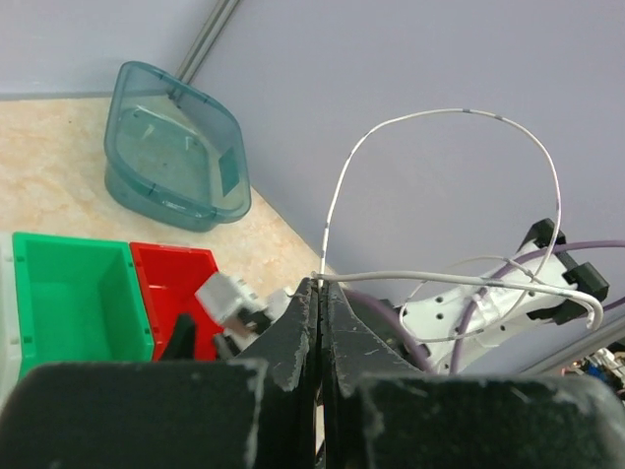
Prompt: Estimate depth: the surface at (488, 237). Use millimetres. Use a full sentence.
Response: Along the camera's viewing axis, the surface at (488, 237) is 859 millimeters out.

Prompt: Which of the surface at (294, 309) and the surface at (516, 203) is at the greater distance from the camera? Use a full sentence.
Response: From the camera's viewpoint, the farther of the surface at (294, 309) and the surface at (516, 203) is the surface at (516, 203).

Prompt: Tell me the distance from the viewpoint to the surface at (288, 112). Use millimetres. Use a full sentence.
Response: Along the camera's viewing axis, the surface at (288, 112) is 943 millimeters out.

Prompt: What is the depth value of the surface at (143, 49) in millimetres? Use a full sentence.
Response: In camera coordinates, the surface at (143, 49) has a depth of 838 millimeters.

Prompt: Distance of the surface at (183, 111) from the lens in millimetres? Use a full sentence.
Response: The surface at (183, 111) is at a depth of 938 millimeters.

